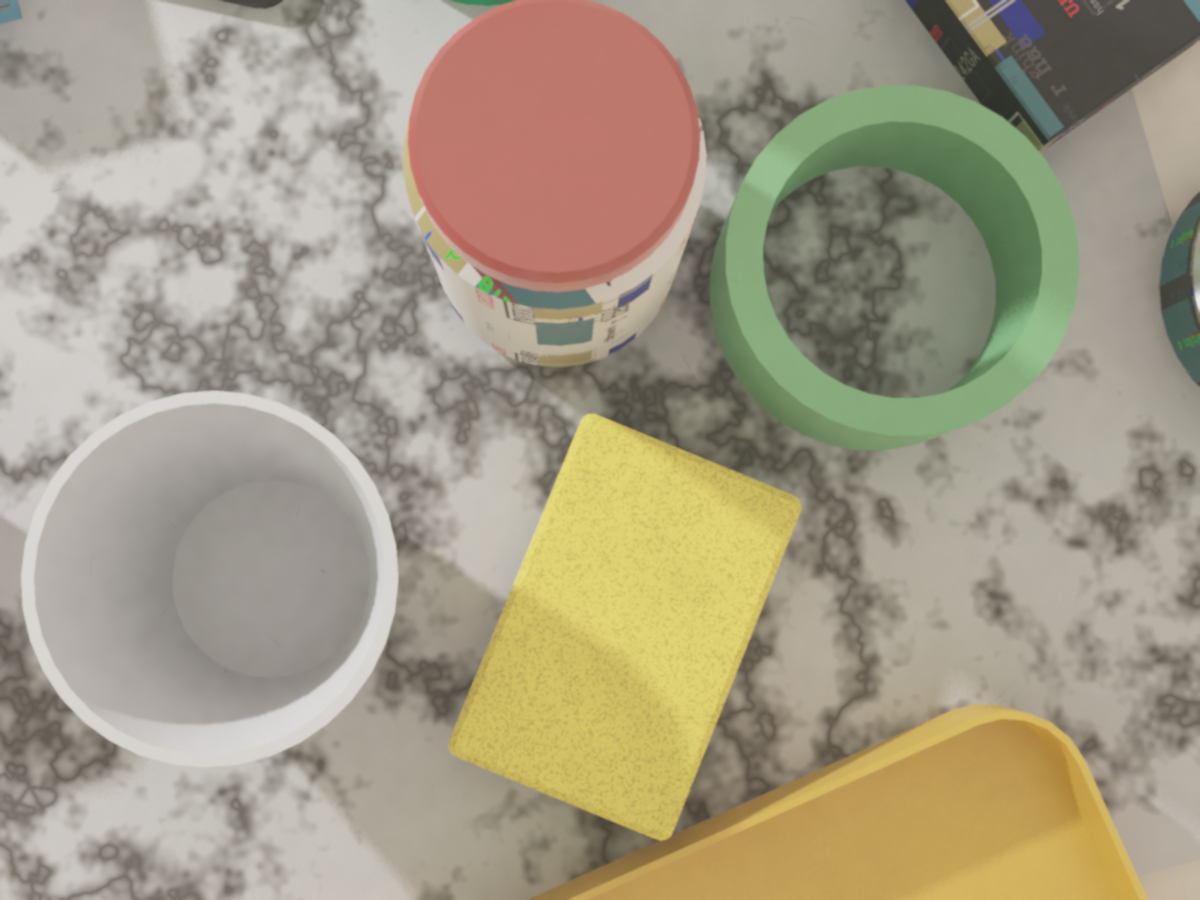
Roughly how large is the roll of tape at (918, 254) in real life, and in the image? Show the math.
True span ≈ 10.3 cm
Opposite edges: (716, 332), (1065, 198)
Apparent span = √((1065 − 716)² + (332 − 198)²) = 374 px
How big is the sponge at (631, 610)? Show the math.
True span ≈ 10.0 cm
Opposite edges: (556, 797), (695, 456)
Apparent span = √((695 − 556)² + (797 − 456)²) = 368 px
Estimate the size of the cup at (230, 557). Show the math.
True span ≈ 9.0 cm
Opposite edges: (75, 712), (343, 445)
Apparent span = √((343 − 75)² + (712 − 445)²) = 378 px
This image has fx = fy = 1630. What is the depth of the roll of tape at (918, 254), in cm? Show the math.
Depth = focal length × true span ÷ apparent span = 1630 × 10.3 ÷ 374 = 44.9 cm
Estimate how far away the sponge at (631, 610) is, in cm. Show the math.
Depth = focal length × true span ÷ apparent span = 1630 × 10.0 ÷ 368 = 44.3 cm
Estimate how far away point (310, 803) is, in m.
0.473
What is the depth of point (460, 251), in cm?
36.4
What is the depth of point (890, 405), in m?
0.438
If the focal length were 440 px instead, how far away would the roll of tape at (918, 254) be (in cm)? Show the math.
Depth = focal length × true span ÷ apparent span = 440 × 10.3 ÷ 374 = 12.1 cm
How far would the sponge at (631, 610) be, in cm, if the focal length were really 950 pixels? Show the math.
Depth = focal length × true span ÷ apparent span = 950 × 10.0 ÷ 368 = 25.8 cm
